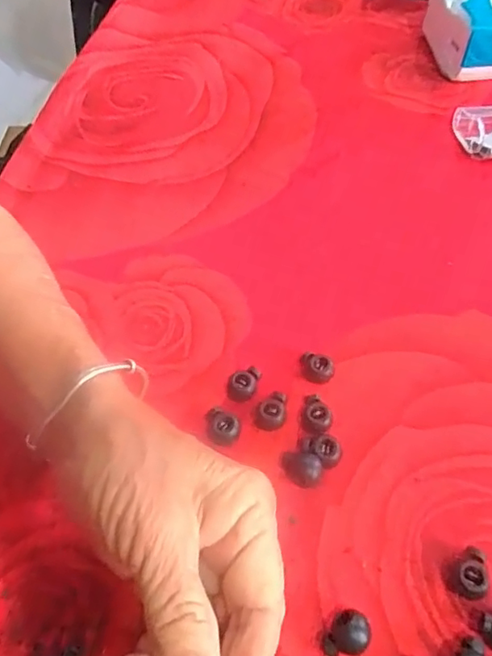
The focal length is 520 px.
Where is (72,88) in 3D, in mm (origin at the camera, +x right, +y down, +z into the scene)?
(-144, -202, 433)

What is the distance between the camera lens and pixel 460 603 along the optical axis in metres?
0.224

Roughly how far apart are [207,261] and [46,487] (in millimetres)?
157

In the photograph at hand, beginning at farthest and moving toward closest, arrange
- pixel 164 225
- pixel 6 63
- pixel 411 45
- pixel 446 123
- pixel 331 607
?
1. pixel 6 63
2. pixel 411 45
3. pixel 446 123
4. pixel 164 225
5. pixel 331 607

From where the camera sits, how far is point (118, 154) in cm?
38.4

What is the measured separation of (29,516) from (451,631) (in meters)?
0.190

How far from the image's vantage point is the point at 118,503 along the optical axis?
0.616ft

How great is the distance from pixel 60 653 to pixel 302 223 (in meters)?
0.264

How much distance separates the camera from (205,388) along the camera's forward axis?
0.938 ft

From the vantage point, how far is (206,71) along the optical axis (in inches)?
17.62

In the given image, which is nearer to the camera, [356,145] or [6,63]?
[356,145]

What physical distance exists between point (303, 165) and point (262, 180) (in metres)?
0.034

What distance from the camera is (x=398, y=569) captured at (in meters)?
0.233

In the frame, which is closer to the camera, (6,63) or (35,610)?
(35,610)

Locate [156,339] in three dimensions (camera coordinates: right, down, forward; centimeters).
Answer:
(-5.1, 0.6, 30.5)

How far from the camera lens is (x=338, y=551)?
239mm

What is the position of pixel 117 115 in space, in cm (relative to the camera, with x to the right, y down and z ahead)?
(-10.1, -16.9, 40.9)

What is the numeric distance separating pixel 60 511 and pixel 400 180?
0.294m

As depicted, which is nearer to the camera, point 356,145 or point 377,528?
point 377,528

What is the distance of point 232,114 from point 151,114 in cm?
6.5

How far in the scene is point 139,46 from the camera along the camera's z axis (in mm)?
468

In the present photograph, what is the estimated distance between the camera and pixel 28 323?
0.808 feet

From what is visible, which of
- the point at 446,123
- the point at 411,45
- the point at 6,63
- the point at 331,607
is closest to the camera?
the point at 331,607
